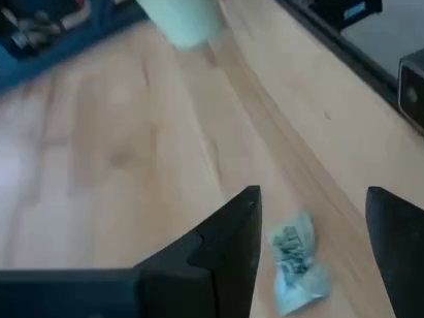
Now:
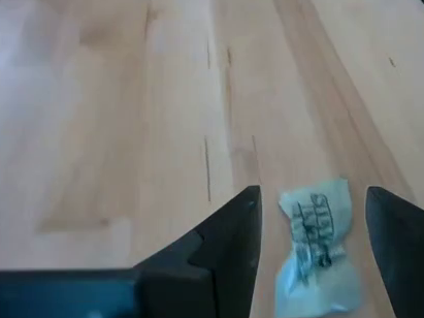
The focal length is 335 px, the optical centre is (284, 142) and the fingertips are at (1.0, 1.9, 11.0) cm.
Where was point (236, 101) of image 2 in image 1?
[225, 177]
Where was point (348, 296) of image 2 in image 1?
[321, 287]
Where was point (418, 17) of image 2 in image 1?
[340, 74]
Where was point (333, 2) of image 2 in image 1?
[278, 81]
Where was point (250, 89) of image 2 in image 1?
[233, 165]
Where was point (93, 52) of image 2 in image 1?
[121, 170]
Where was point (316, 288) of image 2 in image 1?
[299, 288]
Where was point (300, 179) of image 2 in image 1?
[276, 220]
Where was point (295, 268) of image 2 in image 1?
[283, 278]
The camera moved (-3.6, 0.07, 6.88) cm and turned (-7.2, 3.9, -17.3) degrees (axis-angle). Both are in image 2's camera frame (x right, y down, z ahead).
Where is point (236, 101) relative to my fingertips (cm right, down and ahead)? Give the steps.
Match in image 1: (225, 177)
Lens distortion: small
With the camera's turn undone = (225, 177) rotated by (7.2, -3.9, 17.3) degrees = (200, 113)
Shift in x = 200 - 236 = -36 px
Pixels from centre = 200 - 284 = -84 px
Depth = (focal length · move right - pixels from centre · move ahead) / shift = (335 · (-3.6) - (-84) · 6.88) / (-36) = (-1206 - (-577.92)) / (-36) = -628.08 / (-36) = 17.4 cm
Right of the camera = (x - centre x) · depth / focal length = (236 - 284) · 17.4 / 335 = -2.5 cm
Down from the camera = (y - centre y) · depth / focal length = (101 - 142) · 17.4 / 335 = -2.1 cm
Offset = (right, down, depth) - fingertips = (-2.5, -2.1, 17.4) - (1.0, 1.9, 11.0) = (-3.5, -4.0, 6.4) cm
Would the fingertips close on that exact spot? no
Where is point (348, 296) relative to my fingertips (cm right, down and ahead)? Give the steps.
Match in image 1: (321, 287)
Lens distortion: small
With the camera's turn undone = (321, 287) rotated by (7.2, -3.9, 17.3) degrees = (261, 241)
Shift in x = 261 - 348 = -87 px
Pixels from centre = 261 - 284 = -23 px
Depth = (focal length · move right - pixels from centre · move ahead) / shift = (335 · (-3.6) - (-23) · 6.88) / (-87) = (-1206 - (-158.24)) / (-87) = -1047.76 / (-87) = 12.0 cm
Right of the camera = (x - centre x) · depth / focal length = (348 - 284) · 12.0 / 335 = 2.3 cm
Down from the camera = (y - centre y) · depth / focal length = (296 - 142) · 12.0 / 335 = 5.5 cm
Offset = (right, down, depth) - fingertips = (2.3, 5.5, 12.0) - (1.0, 1.9, 11.0) = (1.3, 3.6, 1.0) cm
Would the fingertips close on that exact spot? no
